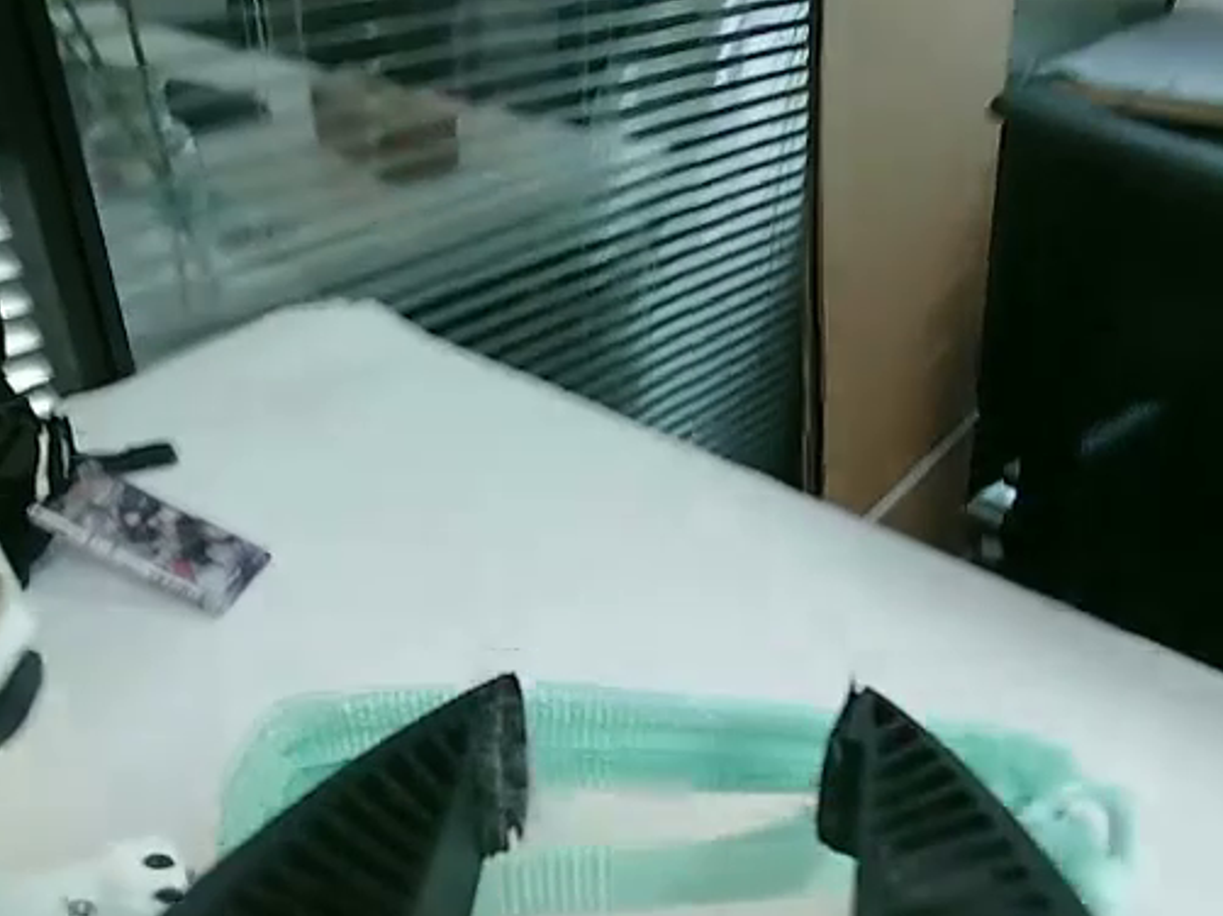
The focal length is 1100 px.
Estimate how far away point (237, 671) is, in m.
0.475
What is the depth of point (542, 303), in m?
0.967
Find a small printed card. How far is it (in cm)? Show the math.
Location: (164, 542)
Edge pixels: (61, 494), (247, 585)
Apparent size = √((247 - 61)² + (585 - 494)²) = 207 px
True size ≈ 9.5 cm
Depth = focal length · true size / apparent size = 1100 · 9.5 / 207 = 50.5 cm
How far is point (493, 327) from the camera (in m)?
0.934
